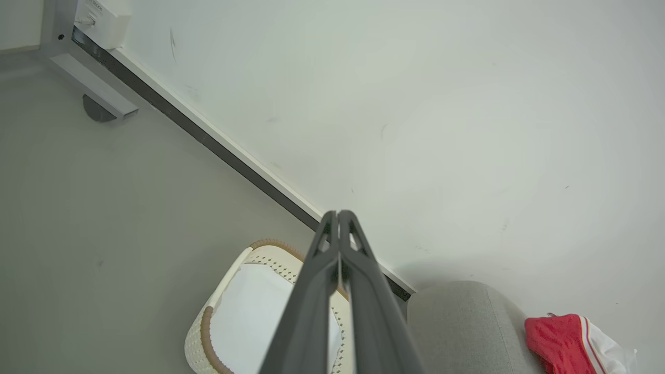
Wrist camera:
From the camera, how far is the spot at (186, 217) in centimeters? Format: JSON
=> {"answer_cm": 55.0}
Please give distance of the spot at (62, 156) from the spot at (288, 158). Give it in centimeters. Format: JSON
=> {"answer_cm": 45.1}
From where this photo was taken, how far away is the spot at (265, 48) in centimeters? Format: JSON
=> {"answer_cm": 53.3}
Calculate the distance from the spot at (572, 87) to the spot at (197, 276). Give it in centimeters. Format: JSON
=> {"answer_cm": 83.1}
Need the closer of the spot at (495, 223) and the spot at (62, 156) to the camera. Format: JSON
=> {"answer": "spot at (62, 156)"}
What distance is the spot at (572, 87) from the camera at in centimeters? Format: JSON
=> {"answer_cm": 47.7}
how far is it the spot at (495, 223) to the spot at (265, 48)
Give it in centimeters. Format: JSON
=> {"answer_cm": 72.0}
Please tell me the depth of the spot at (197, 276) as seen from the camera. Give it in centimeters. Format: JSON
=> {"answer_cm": 49.8}
